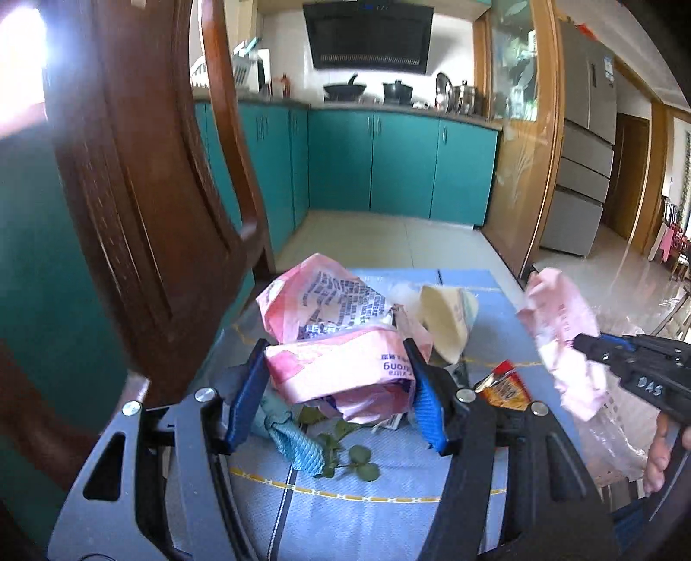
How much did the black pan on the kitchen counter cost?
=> I can't tell from the photo what the pan cost.
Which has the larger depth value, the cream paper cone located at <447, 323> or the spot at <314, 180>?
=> the spot at <314, 180>
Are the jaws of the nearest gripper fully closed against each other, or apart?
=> The jaws are apart, with crumpled pink material between them.
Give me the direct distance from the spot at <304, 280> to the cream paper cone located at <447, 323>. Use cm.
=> 19.7 cm
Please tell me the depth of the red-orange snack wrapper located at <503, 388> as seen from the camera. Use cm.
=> 20.0 cm
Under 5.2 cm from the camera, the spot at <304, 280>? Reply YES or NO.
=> NO
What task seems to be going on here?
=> It looks like litter and other loose items are being picked up and cleared off a blue surface.
